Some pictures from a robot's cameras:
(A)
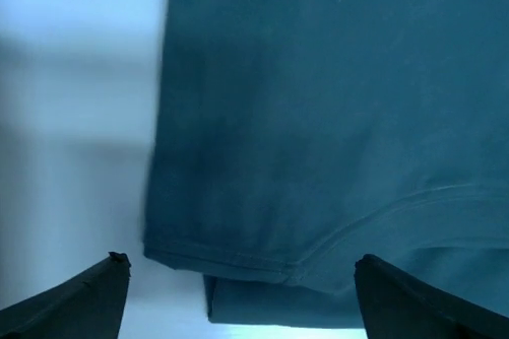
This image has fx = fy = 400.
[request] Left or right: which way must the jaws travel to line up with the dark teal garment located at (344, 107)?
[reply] right
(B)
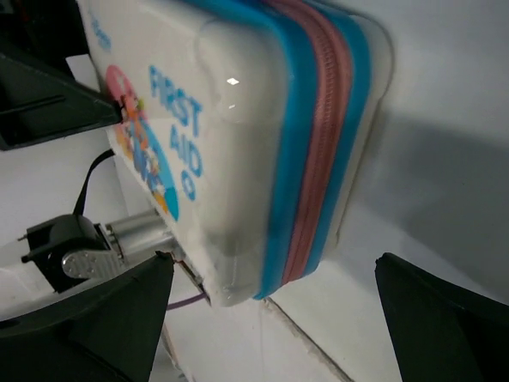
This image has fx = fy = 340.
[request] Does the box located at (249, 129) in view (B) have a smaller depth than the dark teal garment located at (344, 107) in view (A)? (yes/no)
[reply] Yes.
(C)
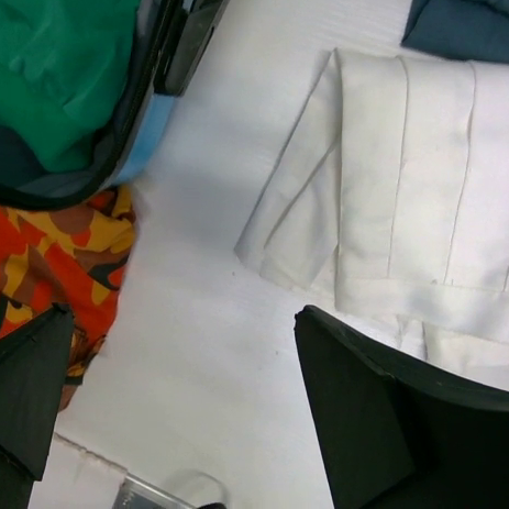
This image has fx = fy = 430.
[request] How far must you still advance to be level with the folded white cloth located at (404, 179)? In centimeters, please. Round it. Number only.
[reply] 14
